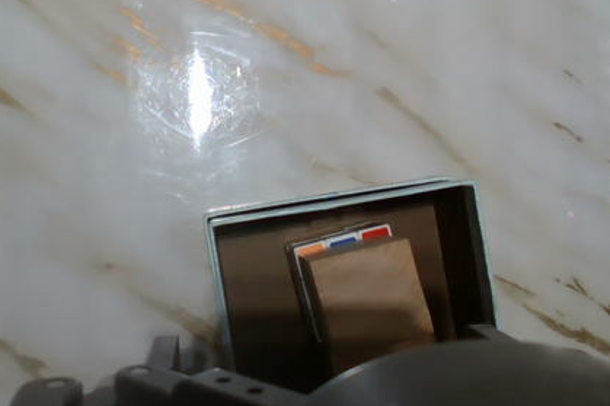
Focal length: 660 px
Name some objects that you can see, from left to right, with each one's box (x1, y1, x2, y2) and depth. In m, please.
1. open cardboard box: [205, 178, 496, 391]; 0.427 m
2. brown wooden block: [301, 239, 437, 373]; 0.329 m

